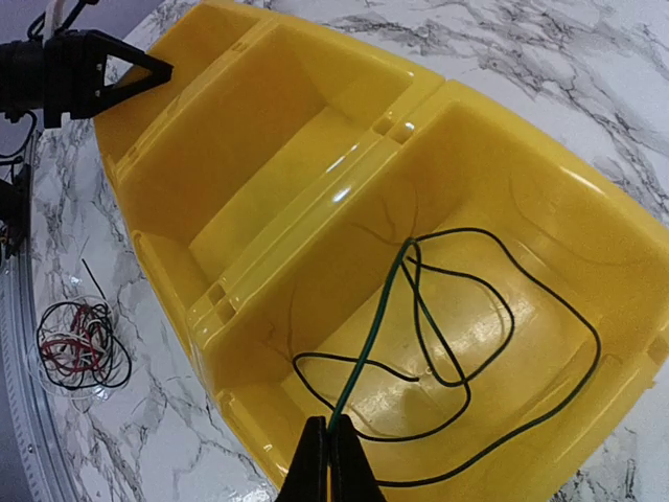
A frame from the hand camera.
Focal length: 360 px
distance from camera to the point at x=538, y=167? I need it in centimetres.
10.8 centimetres
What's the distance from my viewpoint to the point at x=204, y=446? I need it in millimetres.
196 millimetres
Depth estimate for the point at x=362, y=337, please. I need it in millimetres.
179 millimetres
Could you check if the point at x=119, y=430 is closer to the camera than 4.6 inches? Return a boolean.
false
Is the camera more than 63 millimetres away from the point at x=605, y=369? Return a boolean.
true
